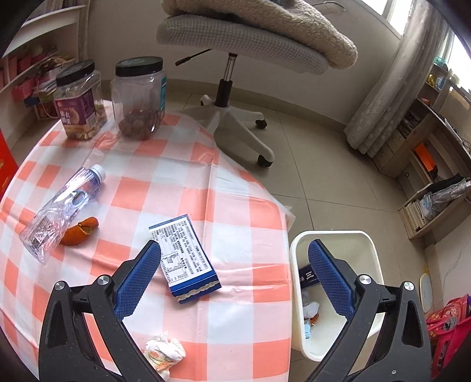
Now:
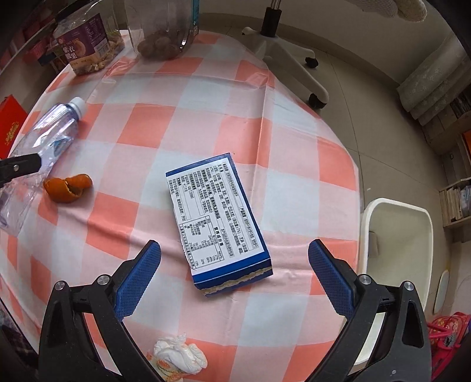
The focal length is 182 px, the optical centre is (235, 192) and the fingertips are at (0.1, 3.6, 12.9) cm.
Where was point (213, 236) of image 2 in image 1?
[180, 263]
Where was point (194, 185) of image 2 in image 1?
[167, 234]
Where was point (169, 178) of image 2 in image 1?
[151, 230]
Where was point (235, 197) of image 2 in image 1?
[192, 240]
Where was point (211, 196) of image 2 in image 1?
[178, 240]
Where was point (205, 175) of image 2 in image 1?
[173, 228]
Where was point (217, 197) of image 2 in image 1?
[181, 240]
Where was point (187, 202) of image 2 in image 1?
[163, 244]
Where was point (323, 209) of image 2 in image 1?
[254, 245]
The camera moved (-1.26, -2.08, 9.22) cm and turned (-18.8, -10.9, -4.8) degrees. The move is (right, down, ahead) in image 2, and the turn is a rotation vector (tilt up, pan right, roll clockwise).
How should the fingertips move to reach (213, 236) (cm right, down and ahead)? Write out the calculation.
Match in image 1: (180, 263)
Lens distortion: too large to triangulate
Estimated depth ~ 12.6 cm
Right of the camera ~ -1.6 cm
Down from the camera ~ 3.2 cm
Offset = (right, down, depth) - fingertips = (-1.6, 3.2, 12.6) - (0.1, 3.6, 12.9) = (-1.7, -0.4, -0.3) cm
Between the fingers? yes
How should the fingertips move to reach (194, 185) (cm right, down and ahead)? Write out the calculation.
Match in image 1: (167, 234)
Lens distortion: too large to triangulate
Estimated depth ~ 14.0 cm
Right of the camera = (x - centre x) * depth / focal length = (194 - 235) * 14.0 / 182 = -3.2 cm
Down from the camera = (y - centre y) * depth / focal length = (185 - 192) * 14.0 / 182 = -0.5 cm
Offset = (right, down, depth) - fingertips = (-3.2, -0.5, 14.0) - (0.1, 3.6, 12.9) = (-3.3, -4.1, 1.1) cm
Between the fingers? no
